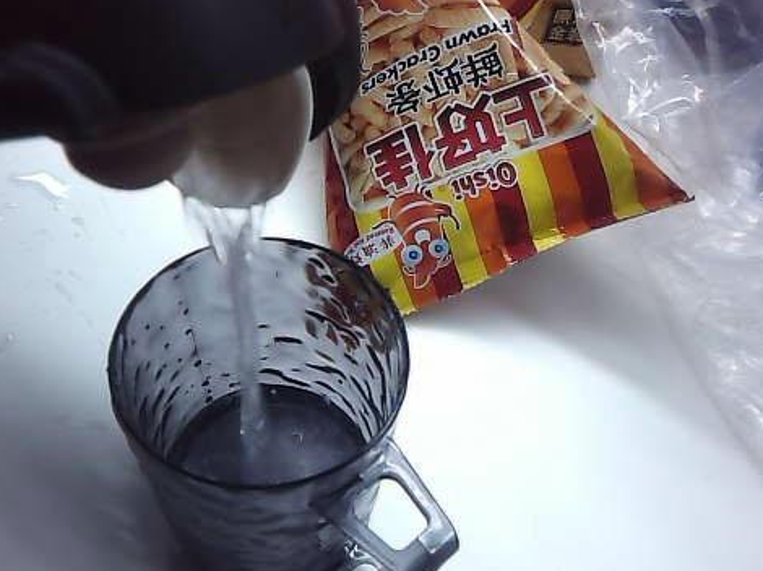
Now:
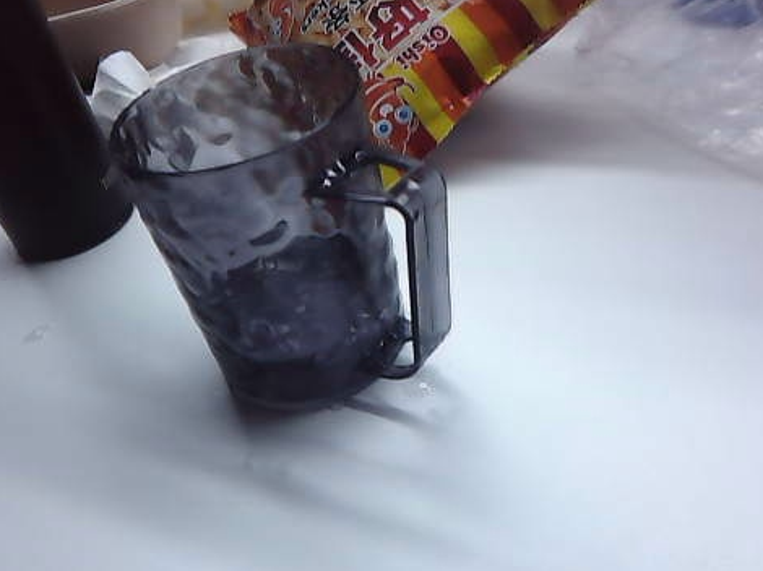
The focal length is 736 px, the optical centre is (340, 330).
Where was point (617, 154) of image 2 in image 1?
[633, 363]
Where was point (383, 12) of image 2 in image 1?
[457, 118]
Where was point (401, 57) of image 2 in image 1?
[458, 183]
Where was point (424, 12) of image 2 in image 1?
[500, 139]
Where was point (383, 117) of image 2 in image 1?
[417, 243]
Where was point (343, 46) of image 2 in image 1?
[400, 138]
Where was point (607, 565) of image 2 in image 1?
out of view
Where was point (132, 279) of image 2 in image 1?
[98, 323]
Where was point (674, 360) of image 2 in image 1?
out of view
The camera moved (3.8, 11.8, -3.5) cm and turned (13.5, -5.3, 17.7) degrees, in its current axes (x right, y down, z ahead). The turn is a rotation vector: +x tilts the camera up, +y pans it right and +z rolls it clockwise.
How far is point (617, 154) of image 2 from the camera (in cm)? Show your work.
Match in image 1: (633, 363)
Lens distortion: small
Without the rotation = (633, 363) rotated by (-13.5, 5.3, -17.7) degrees = (746, 434)
Shift in y = 434 - 154 = 280 px
Pixels from centre = 434 - 330 = 104 px
Depth = (focal length × move down - pixels from centre × move ahead) / shift = (736 × 11.8 - 104 × (-3.5)) / 280 = (8684.8 - (-364)) / 280 = 9048.8 / 280 = 32.3 cm
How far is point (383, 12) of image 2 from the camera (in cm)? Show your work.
Match in image 1: (457, 118)
Lens distortion: small
Without the rotation = (457, 118) rotated by (-13.5, 5.3, -17.7) degrees = (478, 258)
Shift in y = 258 - 12 = 246 px
Pixels from centre = 258 - 330 = -72 px
Depth = (focal length × move down - pixels from centre × move ahead) / shift = (736 × 11.8 - (-72) × (-3.5)) / 246 = (8684.8 - 252) / 246 = 8432.8 / 246 = 34.3 cm
